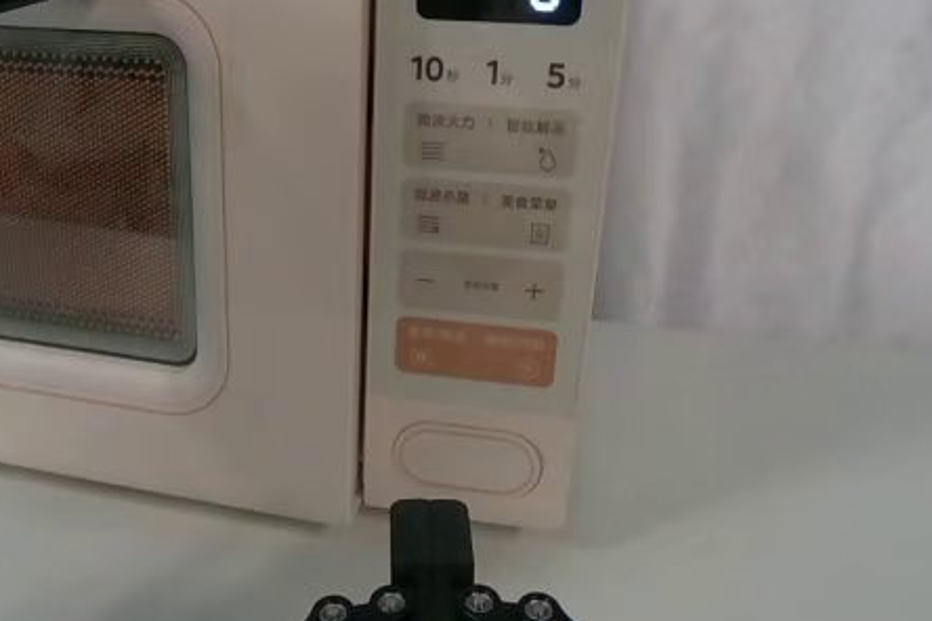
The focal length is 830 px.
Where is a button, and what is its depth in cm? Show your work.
Pixel: (446, 456)
Edge pixels: (394, 449), (540, 467)
Span in pixels = √((540 - 394)² + (467 - 449)²) = 147 px
Real span ≈ 5.6 cm
Distance from the camera = focal length · real span / span in pixels = 830 · 5.6 / 147 = 31.6 cm
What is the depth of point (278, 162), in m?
0.297
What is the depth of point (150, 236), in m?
0.321
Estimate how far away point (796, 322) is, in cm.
61.5
